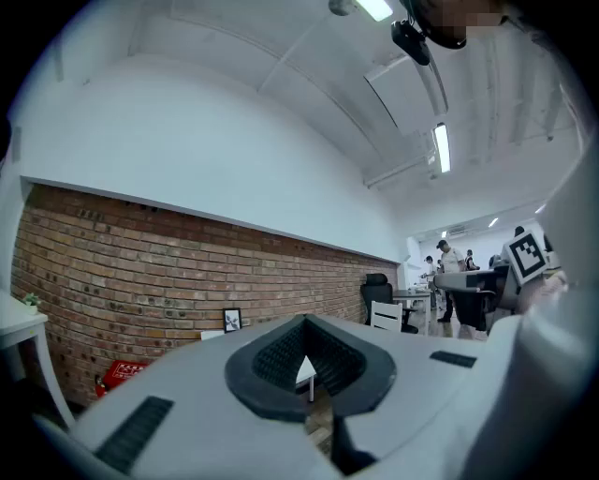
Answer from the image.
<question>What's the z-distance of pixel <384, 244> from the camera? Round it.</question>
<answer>Roughly 235 centimeters.</answer>
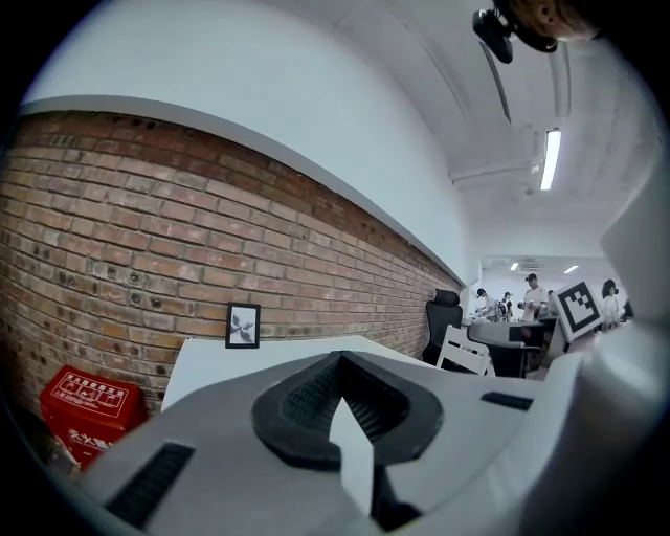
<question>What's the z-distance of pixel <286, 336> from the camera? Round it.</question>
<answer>Roughly 60 centimeters.</answer>
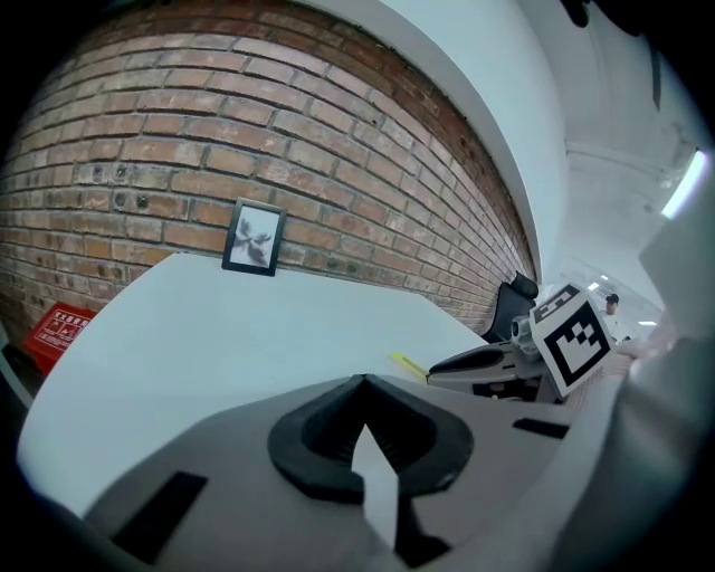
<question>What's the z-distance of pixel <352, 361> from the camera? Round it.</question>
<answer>Roughly 22 centimeters.</answer>
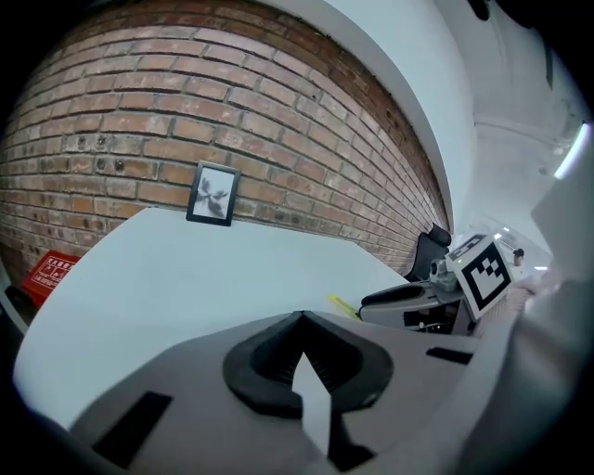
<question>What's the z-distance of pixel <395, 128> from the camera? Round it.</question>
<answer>Roughly 47 centimeters.</answer>
